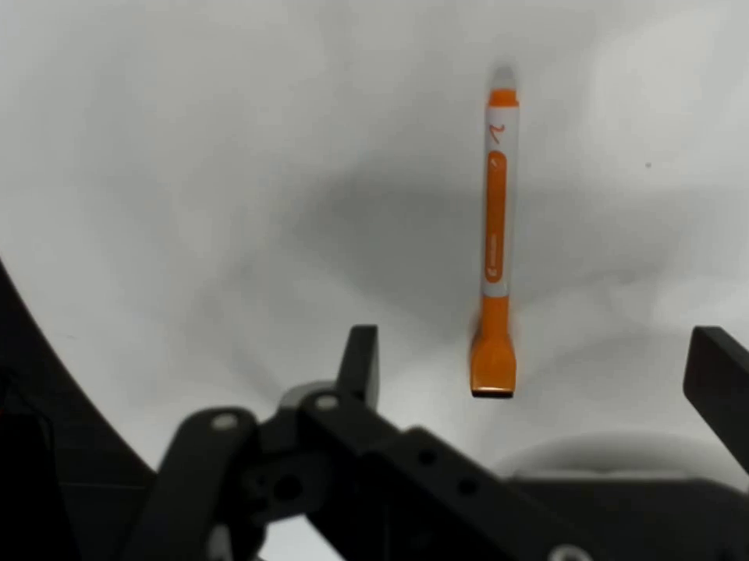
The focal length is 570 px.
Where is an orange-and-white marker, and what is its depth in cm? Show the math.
Pixel: (496, 218)
Edge pixels: (492, 397), (496, 68)
Apparent size = sqrt((496 - 492)^2 + (397 - 68)^2) = 329 px
True size: about 12.9 cm
Distance from the camera = focal length * true size / apparent size = 570 * 12.9 / 329 = 22.3 cm
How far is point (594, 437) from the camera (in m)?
0.252
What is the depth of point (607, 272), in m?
0.221
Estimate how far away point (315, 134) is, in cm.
20.6
